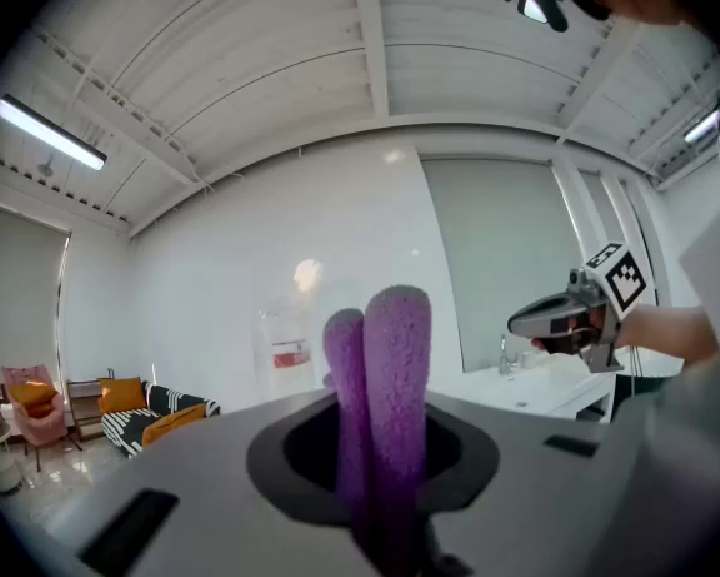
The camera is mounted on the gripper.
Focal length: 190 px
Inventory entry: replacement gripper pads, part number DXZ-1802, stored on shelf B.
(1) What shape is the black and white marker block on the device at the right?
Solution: Roughly a cube
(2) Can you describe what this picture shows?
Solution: A wide-angle view of a white room with two purple textured gripper fingers in front, a hand-held device with a printed marker on the right, and seating with orange cushions on the left.
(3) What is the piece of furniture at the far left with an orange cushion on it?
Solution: A pink armchair
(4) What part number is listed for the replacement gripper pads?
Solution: The part number listed is DXZ-1802.
(5) Please compute the straight-line distance between point column 368, row 194 and the spot @ column 286, row 347. Roughly is fine.
Solution: ~1.2 m
